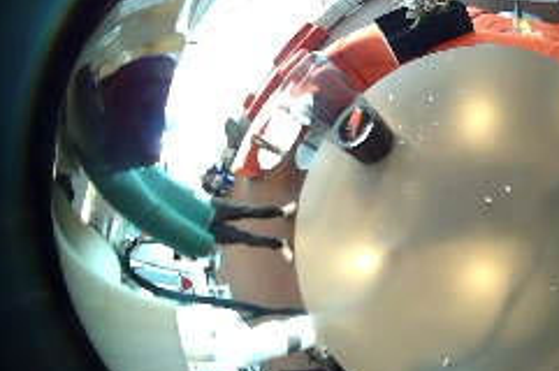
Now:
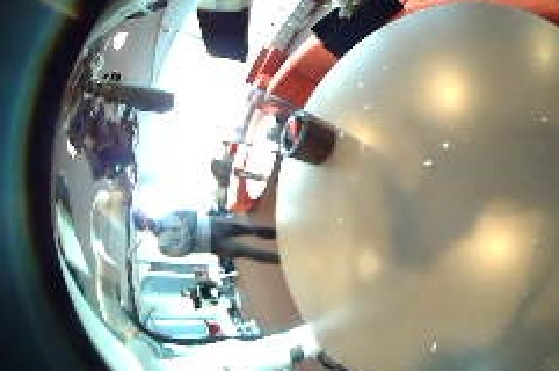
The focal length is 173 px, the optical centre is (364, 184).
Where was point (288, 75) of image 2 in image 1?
[333, 58]
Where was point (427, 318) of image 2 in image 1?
[446, 334]
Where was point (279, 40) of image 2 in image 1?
[325, 19]
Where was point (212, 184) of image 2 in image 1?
[222, 142]
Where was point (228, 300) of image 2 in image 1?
[208, 258]
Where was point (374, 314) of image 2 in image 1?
[393, 322]
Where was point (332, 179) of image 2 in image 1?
[378, 183]
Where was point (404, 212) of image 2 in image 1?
[452, 236]
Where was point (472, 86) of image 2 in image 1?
[536, 143]
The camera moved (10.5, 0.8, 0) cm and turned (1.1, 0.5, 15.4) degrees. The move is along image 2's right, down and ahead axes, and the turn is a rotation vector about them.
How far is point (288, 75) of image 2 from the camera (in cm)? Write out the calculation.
Match in image 1: (333, 58)
Lens distortion: too large to triangulate
Estimated depth ~ 123.4 cm
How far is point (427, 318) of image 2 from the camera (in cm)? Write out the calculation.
Match in image 1: (446, 334)
Lens distortion: too large to triangulate
Estimated depth ~ 22.0 cm
